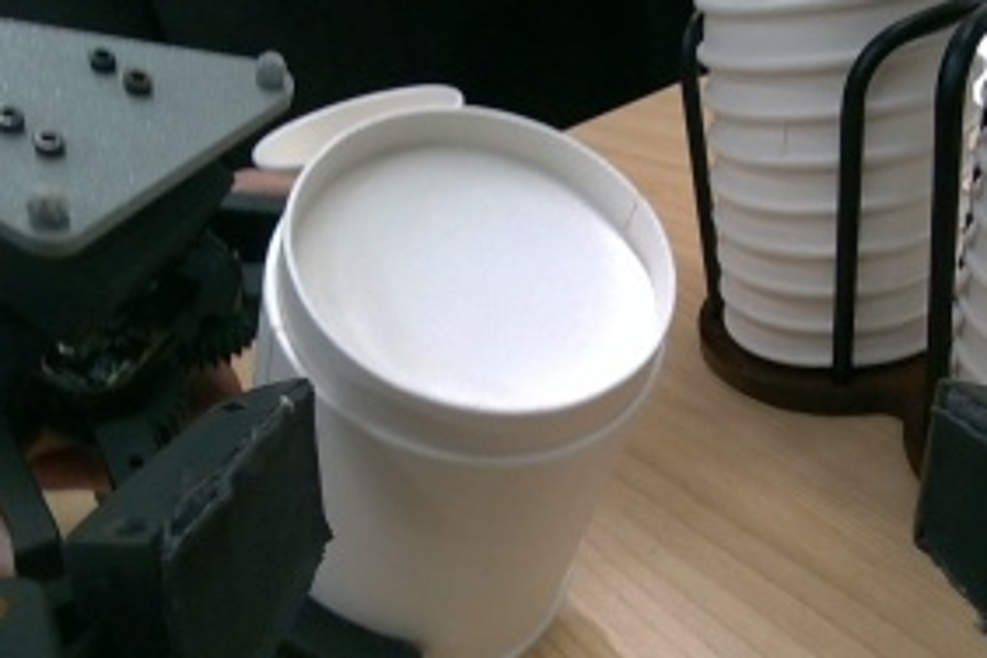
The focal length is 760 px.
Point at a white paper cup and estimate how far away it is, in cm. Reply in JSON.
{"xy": [474, 274], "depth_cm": 13.3}
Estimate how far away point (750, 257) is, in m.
0.268
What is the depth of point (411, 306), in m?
0.126
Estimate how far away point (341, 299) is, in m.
0.123
